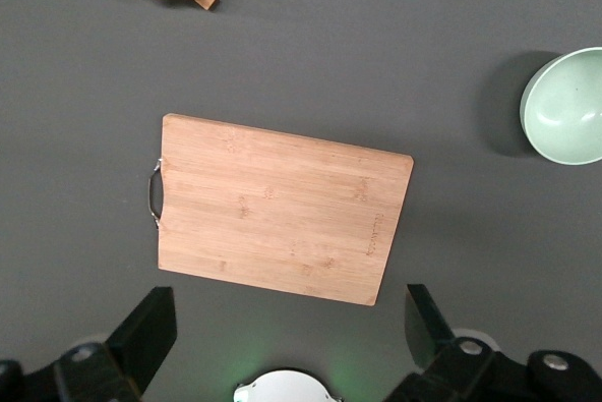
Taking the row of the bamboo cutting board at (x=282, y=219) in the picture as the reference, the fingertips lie below it.
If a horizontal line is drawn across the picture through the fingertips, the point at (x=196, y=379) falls below it.
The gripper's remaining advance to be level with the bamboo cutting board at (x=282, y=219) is 38.6 cm.
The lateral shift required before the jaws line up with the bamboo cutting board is 3.8 cm to the left.
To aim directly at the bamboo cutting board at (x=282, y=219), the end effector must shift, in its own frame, down.
